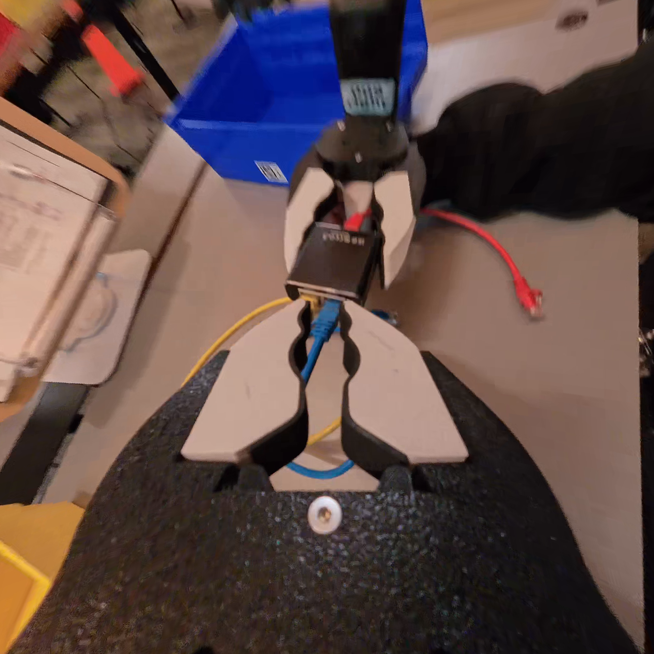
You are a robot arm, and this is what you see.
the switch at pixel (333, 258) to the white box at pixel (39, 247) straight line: 35 cm
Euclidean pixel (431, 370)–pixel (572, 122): 29 cm
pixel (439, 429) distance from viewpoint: 7 cm
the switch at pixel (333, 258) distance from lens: 18 cm
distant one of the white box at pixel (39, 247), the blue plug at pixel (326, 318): the white box
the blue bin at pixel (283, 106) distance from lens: 48 cm
